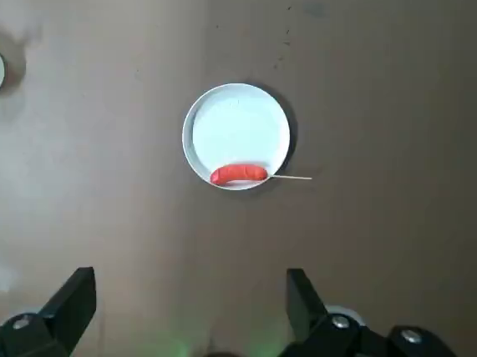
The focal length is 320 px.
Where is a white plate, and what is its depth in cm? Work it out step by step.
Pixel: (235, 127)
Opposite edges: (182, 138), (288, 124)
Apparent size = sqrt((288 - 182)^2 + (138 - 124)^2) = 107 px
Real size ≈ 18.3 cm
Depth = focal length * real size / apparent size = 320 * 18.3 / 107 = 54.7 cm
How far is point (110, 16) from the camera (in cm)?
54.7
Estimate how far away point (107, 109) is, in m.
0.575
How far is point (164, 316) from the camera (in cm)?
64.2
